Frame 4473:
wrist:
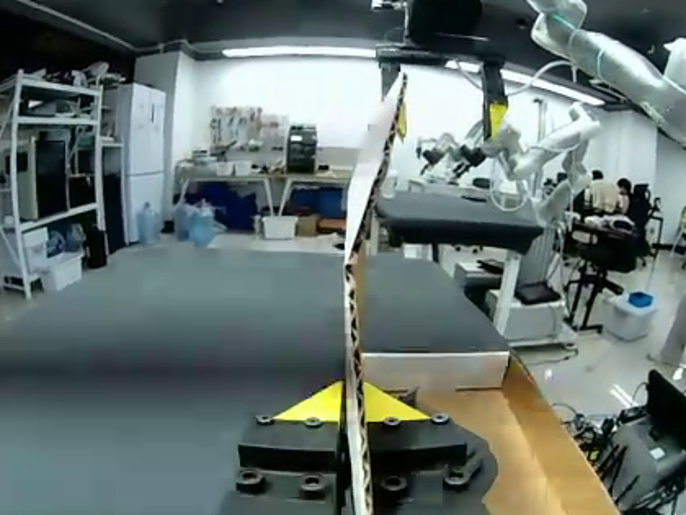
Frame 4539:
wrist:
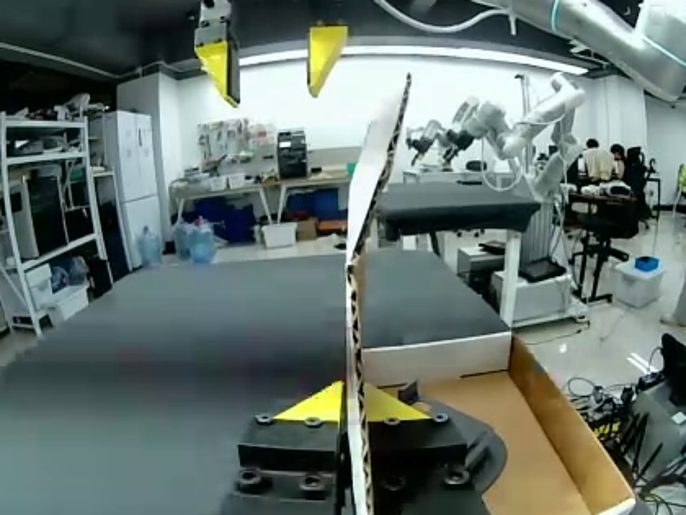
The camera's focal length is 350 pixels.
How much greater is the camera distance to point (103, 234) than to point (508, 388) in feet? Approximately 9.7 ft.
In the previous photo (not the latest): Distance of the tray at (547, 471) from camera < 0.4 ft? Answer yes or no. No.
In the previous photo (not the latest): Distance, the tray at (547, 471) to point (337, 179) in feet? Approximately 14.3 ft.
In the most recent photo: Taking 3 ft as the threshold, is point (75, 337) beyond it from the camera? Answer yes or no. No.
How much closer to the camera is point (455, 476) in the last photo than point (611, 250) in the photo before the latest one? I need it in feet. 7.0 ft.
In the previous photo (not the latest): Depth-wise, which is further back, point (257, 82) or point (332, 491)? Point (257, 82).
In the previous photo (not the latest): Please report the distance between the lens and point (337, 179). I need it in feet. Approximately 14.4 ft.
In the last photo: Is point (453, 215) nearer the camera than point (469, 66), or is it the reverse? Point (453, 215).
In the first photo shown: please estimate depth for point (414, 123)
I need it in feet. Approximately 15.3 ft.
